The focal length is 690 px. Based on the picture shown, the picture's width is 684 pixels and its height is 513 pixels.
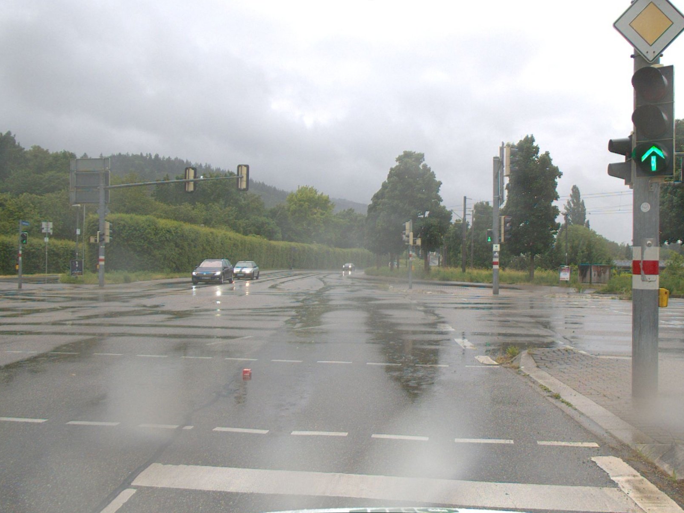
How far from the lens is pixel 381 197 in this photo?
64266 mm

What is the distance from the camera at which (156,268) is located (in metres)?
51.0

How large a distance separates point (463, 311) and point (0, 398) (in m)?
14.4

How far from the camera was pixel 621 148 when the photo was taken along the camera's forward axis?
25.6ft

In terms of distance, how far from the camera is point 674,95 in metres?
7.26

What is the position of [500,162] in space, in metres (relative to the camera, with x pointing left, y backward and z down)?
(-6.68, -28.79, -3.77)

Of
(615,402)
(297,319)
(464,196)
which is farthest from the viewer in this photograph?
(464,196)

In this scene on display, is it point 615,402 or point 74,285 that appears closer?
point 615,402

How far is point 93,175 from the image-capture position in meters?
39.1

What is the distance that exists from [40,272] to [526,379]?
171 ft

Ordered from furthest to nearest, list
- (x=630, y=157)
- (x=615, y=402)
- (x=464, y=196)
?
(x=464, y=196)
(x=630, y=157)
(x=615, y=402)

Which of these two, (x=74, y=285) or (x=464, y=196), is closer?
(x=74, y=285)

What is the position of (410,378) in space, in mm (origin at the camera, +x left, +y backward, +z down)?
(-868, -8722, 1468)

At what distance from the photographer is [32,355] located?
10671mm

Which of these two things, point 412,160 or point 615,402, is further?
point 412,160

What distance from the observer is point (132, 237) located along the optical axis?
48993 mm

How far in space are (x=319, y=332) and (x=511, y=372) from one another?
5.43 meters

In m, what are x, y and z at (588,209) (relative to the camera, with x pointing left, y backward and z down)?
(-2.78, -7.67, -0.50)

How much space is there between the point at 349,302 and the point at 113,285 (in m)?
20.6

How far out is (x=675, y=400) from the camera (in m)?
7.20

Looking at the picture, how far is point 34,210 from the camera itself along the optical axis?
78992 millimetres

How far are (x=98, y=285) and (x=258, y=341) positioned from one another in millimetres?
29527

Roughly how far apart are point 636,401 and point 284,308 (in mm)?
13968
